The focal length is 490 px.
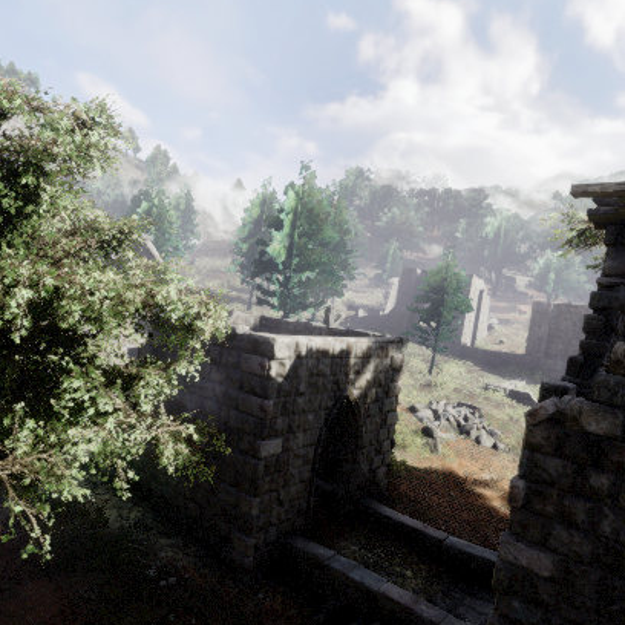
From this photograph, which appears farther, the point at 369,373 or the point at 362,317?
the point at 362,317

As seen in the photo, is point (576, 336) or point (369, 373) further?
point (576, 336)

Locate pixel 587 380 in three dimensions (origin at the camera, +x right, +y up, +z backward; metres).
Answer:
(4.57, -1.18, -8.65)

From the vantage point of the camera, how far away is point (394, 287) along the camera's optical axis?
178ft

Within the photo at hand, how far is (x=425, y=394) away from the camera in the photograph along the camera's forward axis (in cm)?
2674

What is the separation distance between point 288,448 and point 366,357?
11.3ft

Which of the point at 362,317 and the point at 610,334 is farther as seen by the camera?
the point at 362,317

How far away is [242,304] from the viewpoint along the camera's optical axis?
50414 mm

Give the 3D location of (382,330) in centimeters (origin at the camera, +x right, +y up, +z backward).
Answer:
(611, -175, -4522)

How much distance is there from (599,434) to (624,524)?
3.67 ft

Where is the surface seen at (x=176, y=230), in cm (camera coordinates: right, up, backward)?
(-1125, 660, -3967)

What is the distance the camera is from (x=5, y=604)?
782 cm

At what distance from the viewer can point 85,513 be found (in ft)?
35.1

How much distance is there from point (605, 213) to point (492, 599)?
840 cm

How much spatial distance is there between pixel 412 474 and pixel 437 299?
17.1 m

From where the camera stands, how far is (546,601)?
22.1 feet

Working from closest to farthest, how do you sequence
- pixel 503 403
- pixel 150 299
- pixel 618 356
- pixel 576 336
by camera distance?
1. pixel 150 299
2. pixel 618 356
3. pixel 503 403
4. pixel 576 336

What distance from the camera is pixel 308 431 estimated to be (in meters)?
11.2

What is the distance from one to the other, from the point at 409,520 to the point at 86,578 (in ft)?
25.9

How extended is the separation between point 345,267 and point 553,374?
17803 mm

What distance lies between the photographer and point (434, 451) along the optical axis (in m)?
19.3

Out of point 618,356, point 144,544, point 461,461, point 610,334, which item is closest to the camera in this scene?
point 618,356

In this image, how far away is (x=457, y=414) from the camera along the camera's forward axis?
24.7 metres
